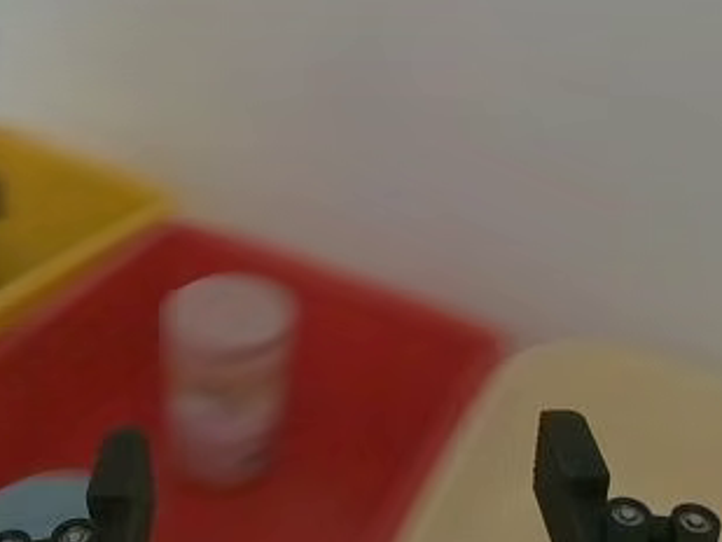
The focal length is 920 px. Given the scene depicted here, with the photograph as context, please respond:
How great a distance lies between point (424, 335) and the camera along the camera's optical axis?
0.411m

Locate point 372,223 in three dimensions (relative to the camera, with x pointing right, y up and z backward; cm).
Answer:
(0.6, 2.7, -50.6)

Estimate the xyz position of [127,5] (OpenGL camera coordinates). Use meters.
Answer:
(-0.134, 0.153, -0.518)

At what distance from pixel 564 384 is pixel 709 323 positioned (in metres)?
0.094

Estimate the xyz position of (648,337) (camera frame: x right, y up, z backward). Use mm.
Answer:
(141, -33, -461)

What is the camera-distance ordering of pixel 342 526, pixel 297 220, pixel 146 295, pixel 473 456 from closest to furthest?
1. pixel 473 456
2. pixel 342 526
3. pixel 146 295
4. pixel 297 220

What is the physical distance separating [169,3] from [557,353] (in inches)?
11.26

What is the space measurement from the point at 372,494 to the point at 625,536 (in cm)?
26.1

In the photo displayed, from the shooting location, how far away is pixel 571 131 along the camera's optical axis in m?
0.433

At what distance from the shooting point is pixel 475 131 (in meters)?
0.456

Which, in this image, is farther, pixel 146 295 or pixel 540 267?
pixel 540 267

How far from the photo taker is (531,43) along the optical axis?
0.423 metres

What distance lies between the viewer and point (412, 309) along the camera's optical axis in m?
0.413

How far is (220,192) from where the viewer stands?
54.5 centimetres

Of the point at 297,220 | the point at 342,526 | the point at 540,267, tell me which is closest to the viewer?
the point at 342,526

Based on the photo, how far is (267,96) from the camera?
1.647 feet

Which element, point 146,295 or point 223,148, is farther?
point 223,148

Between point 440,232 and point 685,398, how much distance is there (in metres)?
0.155

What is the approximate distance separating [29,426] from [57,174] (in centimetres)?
16.6

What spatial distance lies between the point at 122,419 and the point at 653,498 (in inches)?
9.39

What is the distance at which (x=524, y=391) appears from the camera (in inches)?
15.34

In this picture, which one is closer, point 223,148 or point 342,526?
point 342,526

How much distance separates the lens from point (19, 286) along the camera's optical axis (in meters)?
0.383
